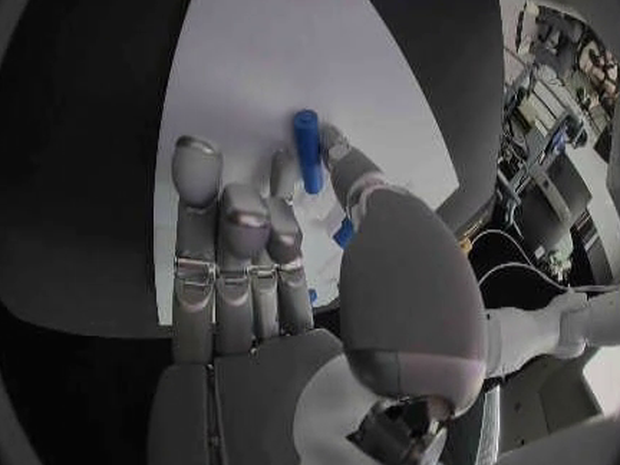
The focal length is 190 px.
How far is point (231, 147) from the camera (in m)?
0.110
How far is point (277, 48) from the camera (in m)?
0.081
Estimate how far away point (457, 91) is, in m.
0.137
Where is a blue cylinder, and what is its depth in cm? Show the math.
Position in the image: (306, 124)
Endpoints: (304, 111), (314, 192)
Size in pixels = sqrt((314 - 304)**2 + (192 - 111)**2) = 82 px
True size ~ 4.9 cm
Depth = focal length * true size / size in pixels = 190 * 4.9 / 82 = 11.4 cm
